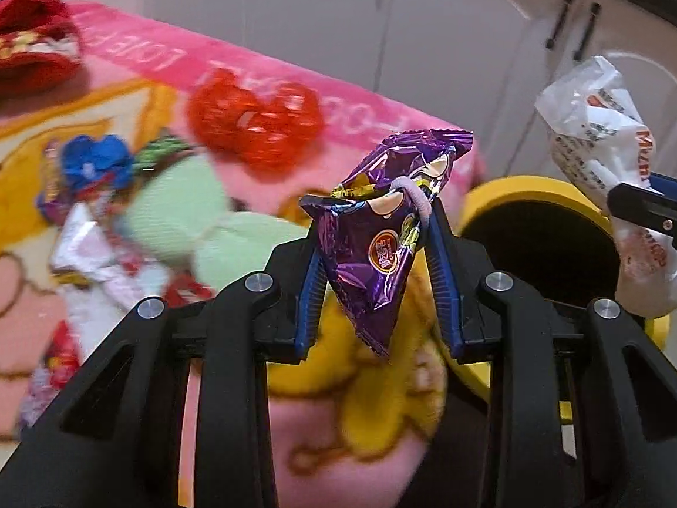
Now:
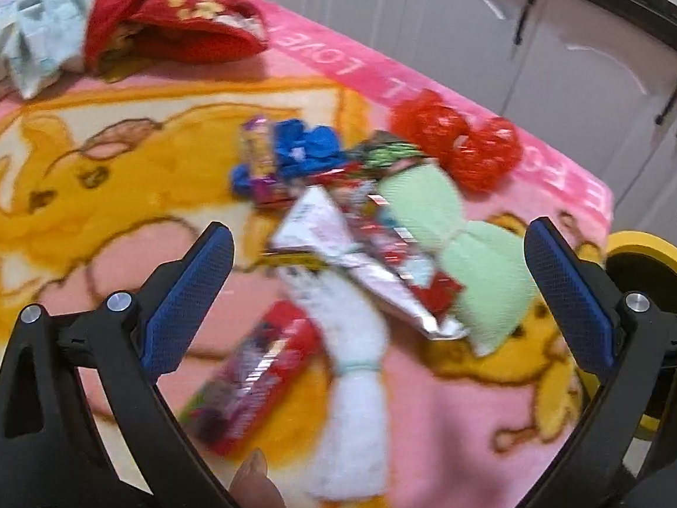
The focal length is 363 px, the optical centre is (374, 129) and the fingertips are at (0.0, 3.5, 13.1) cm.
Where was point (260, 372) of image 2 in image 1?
[46, 386]
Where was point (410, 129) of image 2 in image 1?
[198, 117]
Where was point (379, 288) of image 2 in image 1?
[124, 301]
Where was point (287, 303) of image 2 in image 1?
[63, 321]
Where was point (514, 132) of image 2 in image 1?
[313, 96]
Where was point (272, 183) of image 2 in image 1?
[58, 205]
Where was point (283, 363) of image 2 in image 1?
[60, 377]
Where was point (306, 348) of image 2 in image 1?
[78, 363]
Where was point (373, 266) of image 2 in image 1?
[118, 278]
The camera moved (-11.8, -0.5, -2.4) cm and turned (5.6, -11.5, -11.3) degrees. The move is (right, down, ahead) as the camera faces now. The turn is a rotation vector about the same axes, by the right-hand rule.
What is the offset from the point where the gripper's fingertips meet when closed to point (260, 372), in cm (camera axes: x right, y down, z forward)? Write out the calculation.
Same point in image 1: (46, 386)
Lens distortion: too large to triangulate
Depth ≈ 13.4 cm
Right of the camera ≈ -5.3 cm
Down from the camera ≈ 11.3 cm
Offset = (right, down, depth) − fingertips = (-5.3, 11.3, 13.4) − (0.0, 3.5, 13.1) = (-5.3, 7.8, 0.3) cm
Between the fingers? no
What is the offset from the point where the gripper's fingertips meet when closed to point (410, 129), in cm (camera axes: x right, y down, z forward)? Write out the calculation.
Same point in image 1: (198, 117)
Lens distortion: too large to triangulate
Depth ≈ 31.7 cm
Right of the camera = (x − centre x) × depth ÷ focal length = (410 − 374) × 31.7 ÷ 363 = 3.1 cm
Down from the camera = (y − centre y) × depth ÷ focal length = (129 − 129) × 31.7 ÷ 363 = 0.0 cm
Offset = (right, down, depth) − fingertips = (3.1, 0.0, 31.7) − (0.0, 3.5, 13.1) = (3.1, -3.5, 18.6) cm
Between the fingers? no
